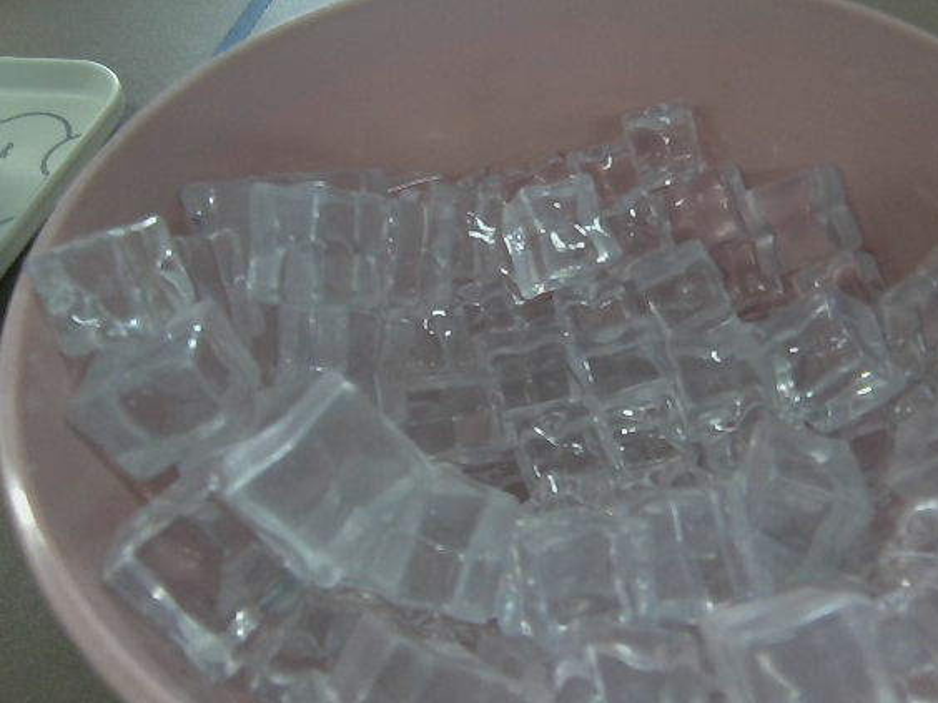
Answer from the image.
Ignore everything else; how wide is the ice near x=112, y=285? I need it in inches.
=> 1.1 inches.
